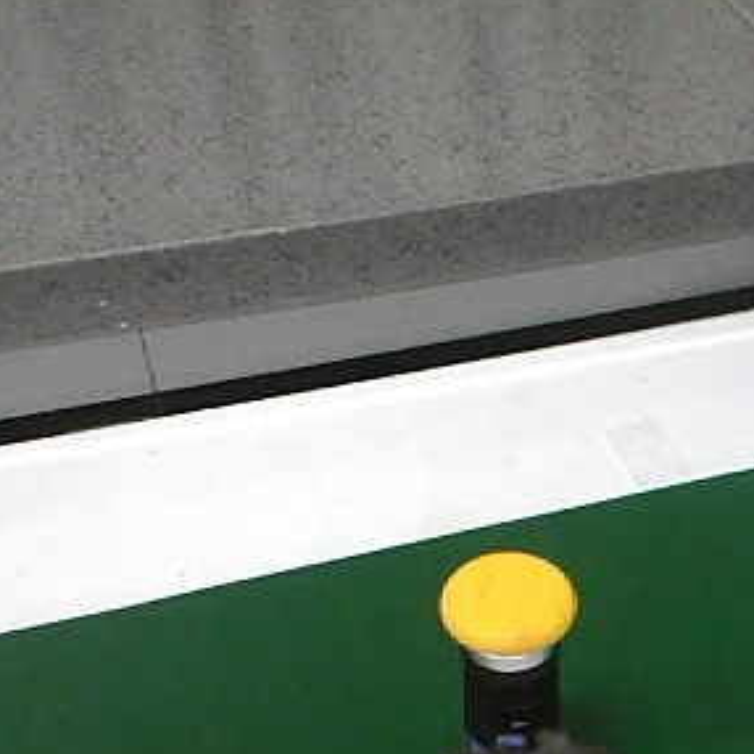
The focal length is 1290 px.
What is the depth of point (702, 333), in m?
0.692
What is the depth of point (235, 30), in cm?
75.6
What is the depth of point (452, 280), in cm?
63.8
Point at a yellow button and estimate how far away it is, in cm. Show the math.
Location: (507, 605)
Opposite edges: (441, 603), (576, 603)
Span in pixels = 576 − 441 = 135 px
Actual span ≈ 3.5 cm
Depth = focal length × actual span / span in pixels = 1290 × 3.5 / 135 = 33.4 cm
